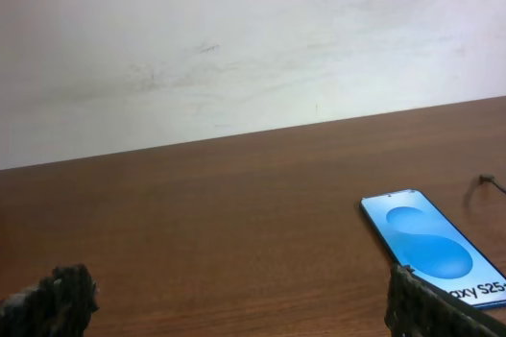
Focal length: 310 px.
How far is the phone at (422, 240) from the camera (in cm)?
30.6
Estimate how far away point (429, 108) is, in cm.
60.9
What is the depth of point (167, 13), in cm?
51.6
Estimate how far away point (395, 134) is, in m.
0.531
